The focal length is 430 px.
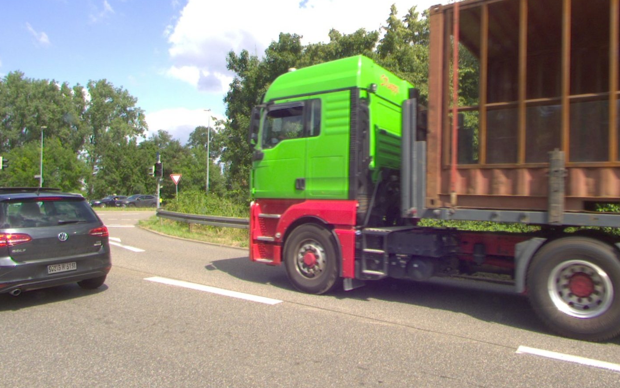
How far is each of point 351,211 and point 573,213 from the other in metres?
2.80

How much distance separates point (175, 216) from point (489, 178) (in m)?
14.2

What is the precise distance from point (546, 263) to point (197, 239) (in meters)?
11.3

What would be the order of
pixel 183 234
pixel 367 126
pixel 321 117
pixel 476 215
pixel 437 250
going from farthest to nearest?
pixel 183 234
pixel 321 117
pixel 367 126
pixel 437 250
pixel 476 215

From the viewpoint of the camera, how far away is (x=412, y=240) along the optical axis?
19.1 feet

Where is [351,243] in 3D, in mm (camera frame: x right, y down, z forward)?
(595, 683, 6165)

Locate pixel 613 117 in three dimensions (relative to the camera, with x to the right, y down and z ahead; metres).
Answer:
(4.60, -1.12, 6.27)

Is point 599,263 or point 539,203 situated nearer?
point 599,263

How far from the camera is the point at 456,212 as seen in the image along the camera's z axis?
5.23 meters

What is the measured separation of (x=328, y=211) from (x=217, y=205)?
15.1 meters

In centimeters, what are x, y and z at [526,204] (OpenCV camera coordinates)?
(251, 12, 486)

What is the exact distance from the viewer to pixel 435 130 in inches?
250

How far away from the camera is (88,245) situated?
6.10 metres

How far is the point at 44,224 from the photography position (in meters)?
5.68

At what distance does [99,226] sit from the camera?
20.6ft

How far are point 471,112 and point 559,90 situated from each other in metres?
2.51

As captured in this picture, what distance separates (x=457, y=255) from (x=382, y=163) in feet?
5.62

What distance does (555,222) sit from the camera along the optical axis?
4600 millimetres

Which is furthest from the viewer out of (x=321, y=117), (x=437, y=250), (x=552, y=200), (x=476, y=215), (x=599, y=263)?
(x=321, y=117)

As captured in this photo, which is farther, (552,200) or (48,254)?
(48,254)

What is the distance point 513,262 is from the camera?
19.8 feet

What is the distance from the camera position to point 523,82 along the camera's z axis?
7.08 meters
